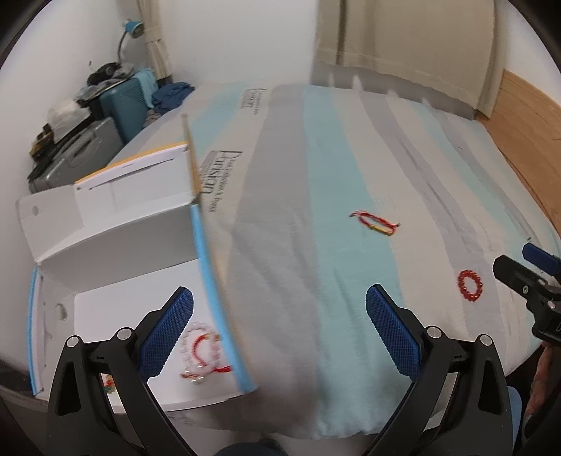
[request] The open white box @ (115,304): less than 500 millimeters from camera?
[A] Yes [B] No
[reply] [A]
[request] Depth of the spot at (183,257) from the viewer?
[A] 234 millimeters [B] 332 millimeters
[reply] [B]
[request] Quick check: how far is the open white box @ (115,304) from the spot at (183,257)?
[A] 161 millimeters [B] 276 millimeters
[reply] [A]
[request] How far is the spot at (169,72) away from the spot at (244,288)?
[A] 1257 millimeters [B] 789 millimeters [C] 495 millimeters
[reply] [A]
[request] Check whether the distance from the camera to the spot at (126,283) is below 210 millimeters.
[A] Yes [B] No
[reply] [B]
